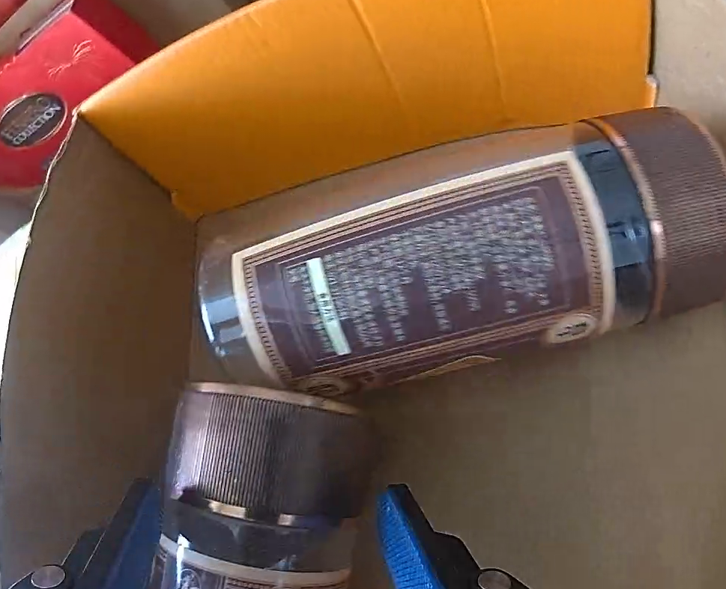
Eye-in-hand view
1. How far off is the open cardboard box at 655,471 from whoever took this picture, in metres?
From where the picture was taken, the open cardboard box at 655,471 is about 0.127 m away.
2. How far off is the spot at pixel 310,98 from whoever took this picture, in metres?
From where the picture was taken, the spot at pixel 310,98 is about 0.167 m away.
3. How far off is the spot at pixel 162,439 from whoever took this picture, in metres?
From where the picture was taken, the spot at pixel 162,439 is about 0.170 m away.
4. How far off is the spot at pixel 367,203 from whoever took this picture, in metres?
From where the picture was taken, the spot at pixel 367,203 is about 0.123 m away.
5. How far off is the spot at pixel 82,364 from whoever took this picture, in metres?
From where the picture was taken, the spot at pixel 82,364 is about 0.142 m away.
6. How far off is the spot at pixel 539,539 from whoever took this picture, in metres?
From where the picture was taken, the spot at pixel 539,539 is about 0.131 m away.
